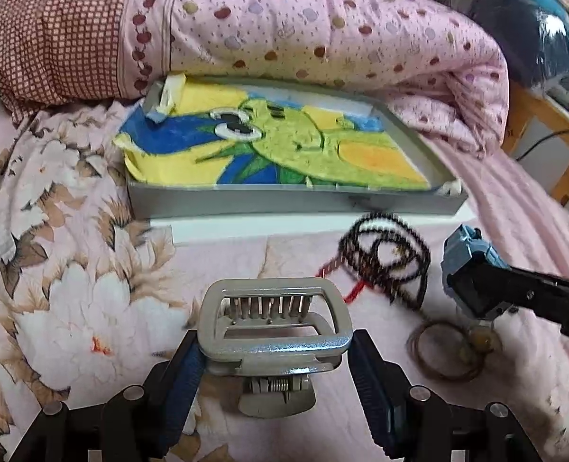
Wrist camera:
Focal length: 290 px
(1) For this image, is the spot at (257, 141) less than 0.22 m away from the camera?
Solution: No.
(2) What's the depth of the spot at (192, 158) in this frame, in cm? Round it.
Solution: 27 cm.
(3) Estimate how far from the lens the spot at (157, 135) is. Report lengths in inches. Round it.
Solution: 11 in.
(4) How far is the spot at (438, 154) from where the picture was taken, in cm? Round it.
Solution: 44 cm.
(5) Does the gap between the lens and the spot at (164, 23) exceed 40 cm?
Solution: No.
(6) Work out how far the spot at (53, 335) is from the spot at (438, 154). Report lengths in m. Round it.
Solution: 0.54 m.
